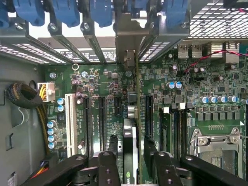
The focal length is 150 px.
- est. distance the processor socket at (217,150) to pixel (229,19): 170mm
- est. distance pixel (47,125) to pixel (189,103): 183mm
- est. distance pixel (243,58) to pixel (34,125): 291mm
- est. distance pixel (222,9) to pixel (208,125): 153mm
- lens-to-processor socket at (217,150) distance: 210mm
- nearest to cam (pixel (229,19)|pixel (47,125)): Pixel (229,19)
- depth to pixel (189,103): 193mm
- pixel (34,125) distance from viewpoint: 185mm
